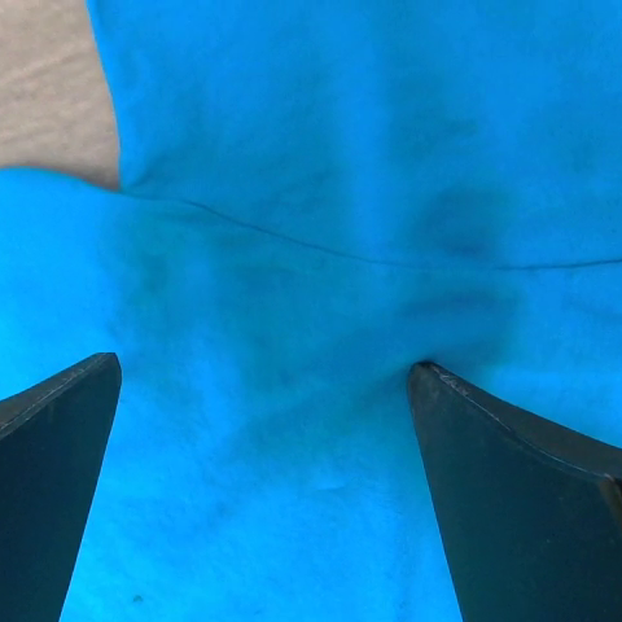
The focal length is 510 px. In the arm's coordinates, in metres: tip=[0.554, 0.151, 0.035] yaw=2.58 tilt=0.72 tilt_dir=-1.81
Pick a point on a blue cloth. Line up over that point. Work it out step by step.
Blue cloth: pixel (369, 188)
Going straight down, the gripper lands at: (268, 362)
Offset right in the image ≈ 0.029 m
Offset up in the image ≈ 0.052 m
Image right, in the arm's axes = (cos(yaw), sin(yaw)) = (cos(2.58), sin(2.58)) = (-0.846, 0.533)
Image up, in the arm's axes = (-sin(yaw), cos(yaw)) = (-0.533, -0.846)
Move = offset right × image right + offset up × image up = 0.029 × (-0.846, 0.533) + 0.052 × (-0.533, -0.846) = (-0.052, -0.029) m
Target = tip + move = (0.554, 0.151) + (-0.052, -0.029) = (0.502, 0.122) m
Distance to move = √((-0.052)² + (-0.029)²) = 0.060 m
Lined up to begin with (within 0.02 m)? 0.060 ≥ 0.02, so no
